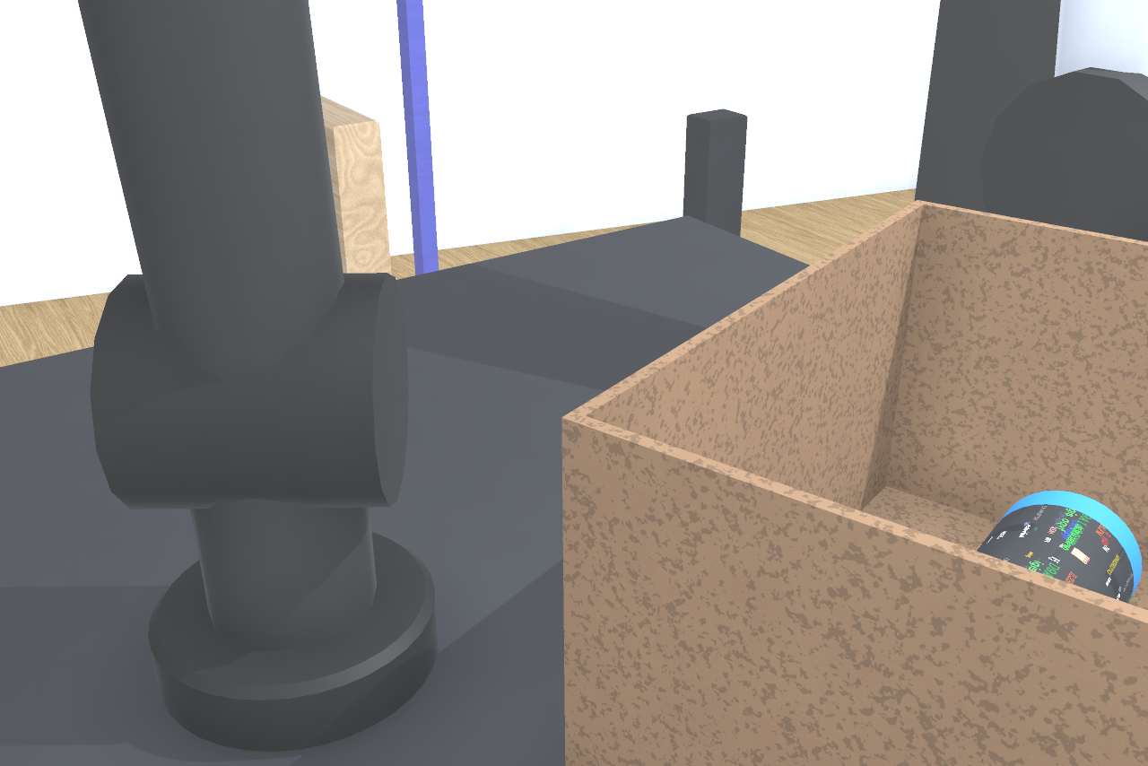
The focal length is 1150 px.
Which object, point x=839, y=436 or point x=625, y=577, has more distance to the camera? Reply in plain English. Point x=839, y=436 is the more distant one.
Distance, point x=729, y=307 to point x=625, y=577? Reply in plain English. Close to 54.9 cm.
Distance of point x=642, y=647 from the lens? Reply in plain English. I'd say 39.3 cm.
What is the true 3D distance from point x=403, y=443 to point x=642, y=647? Reply in plain English. About 15.7 cm apart.
Camera-to-point x=333, y=428 range? Reply in plain English. It's 42.4 cm away.
What's the depth of point x=403, y=443 in this frame? Reply in plain English. Maybe 49.8 cm.
